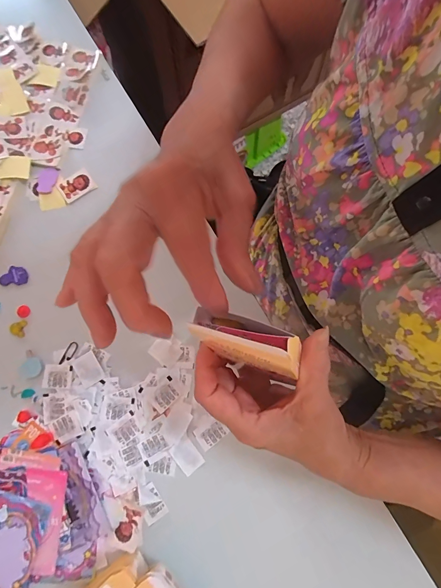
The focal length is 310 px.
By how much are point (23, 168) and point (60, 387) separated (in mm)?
262

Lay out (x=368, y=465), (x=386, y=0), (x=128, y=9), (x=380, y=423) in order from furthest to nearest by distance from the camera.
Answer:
1. (x=128, y=9)
2. (x=380, y=423)
3. (x=368, y=465)
4. (x=386, y=0)

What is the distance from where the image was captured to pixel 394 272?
19.9cm

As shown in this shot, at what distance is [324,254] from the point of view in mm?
263

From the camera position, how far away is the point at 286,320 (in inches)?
12.07

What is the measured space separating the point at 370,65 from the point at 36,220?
14.05 inches

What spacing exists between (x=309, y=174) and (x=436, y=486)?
0.24 m

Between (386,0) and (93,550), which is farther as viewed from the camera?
(93,550)

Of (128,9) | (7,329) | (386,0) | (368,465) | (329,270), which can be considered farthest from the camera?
(128,9)

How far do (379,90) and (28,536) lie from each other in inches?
17.49

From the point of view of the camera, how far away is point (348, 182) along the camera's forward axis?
0.21 metres

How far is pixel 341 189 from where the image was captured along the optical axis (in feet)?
0.73

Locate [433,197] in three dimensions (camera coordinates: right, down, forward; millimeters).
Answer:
(116, -53, 168)

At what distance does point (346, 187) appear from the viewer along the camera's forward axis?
217 mm

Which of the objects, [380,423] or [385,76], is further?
[380,423]

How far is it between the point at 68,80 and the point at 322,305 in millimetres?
423

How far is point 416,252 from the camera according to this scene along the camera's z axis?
186mm

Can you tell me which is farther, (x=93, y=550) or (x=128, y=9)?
(x=128, y=9)

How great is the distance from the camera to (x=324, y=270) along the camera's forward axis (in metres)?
0.26

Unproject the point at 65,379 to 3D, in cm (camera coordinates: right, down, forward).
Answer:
(-15.8, 8.7, 31.4)

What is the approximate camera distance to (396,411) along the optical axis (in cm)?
28.5

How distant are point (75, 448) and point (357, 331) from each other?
28.3 centimetres

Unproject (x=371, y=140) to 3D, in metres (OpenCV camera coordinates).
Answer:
(0.094, -0.096, 0.192)
